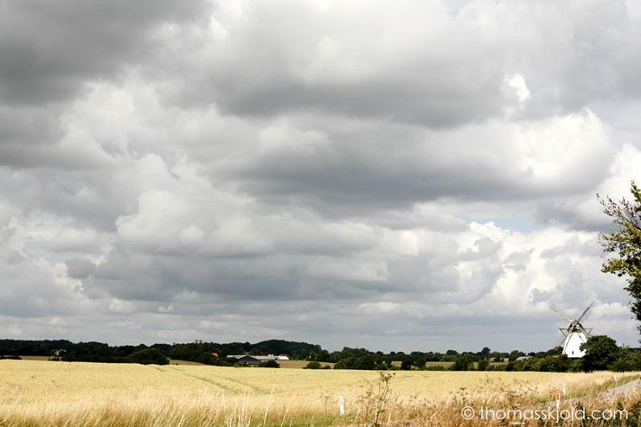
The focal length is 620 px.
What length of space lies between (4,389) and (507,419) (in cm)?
5045

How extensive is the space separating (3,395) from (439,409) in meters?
43.3

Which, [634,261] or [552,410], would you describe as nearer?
[552,410]

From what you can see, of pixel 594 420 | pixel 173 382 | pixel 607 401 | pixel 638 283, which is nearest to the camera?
pixel 594 420

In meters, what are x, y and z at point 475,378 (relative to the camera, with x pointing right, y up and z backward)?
(18.85, -20.07, -75.44)

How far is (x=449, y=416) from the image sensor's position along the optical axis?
1151 centimetres

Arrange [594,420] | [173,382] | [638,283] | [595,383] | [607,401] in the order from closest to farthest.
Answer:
[594,420] → [607,401] → [638,283] → [595,383] → [173,382]

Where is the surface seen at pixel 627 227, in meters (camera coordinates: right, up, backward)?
(15.59, -0.69, -31.48)

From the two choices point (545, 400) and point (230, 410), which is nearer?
point (230, 410)

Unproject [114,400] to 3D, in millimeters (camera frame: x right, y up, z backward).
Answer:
(-5668, -5171, -17109)

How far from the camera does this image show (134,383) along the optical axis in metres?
58.9

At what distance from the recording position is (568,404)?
15320 millimetres

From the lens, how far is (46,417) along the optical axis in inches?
535

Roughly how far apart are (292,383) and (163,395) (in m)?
42.2

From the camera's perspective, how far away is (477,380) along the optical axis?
66.1 metres

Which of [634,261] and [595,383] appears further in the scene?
[595,383]

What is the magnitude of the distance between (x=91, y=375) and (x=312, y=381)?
2520 cm

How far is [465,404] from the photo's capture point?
1370cm

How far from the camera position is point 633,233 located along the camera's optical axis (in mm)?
31000

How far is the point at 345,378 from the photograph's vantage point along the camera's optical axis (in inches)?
2864

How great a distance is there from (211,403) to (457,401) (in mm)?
5956

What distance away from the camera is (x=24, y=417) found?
14117mm

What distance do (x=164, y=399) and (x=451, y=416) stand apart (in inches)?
383
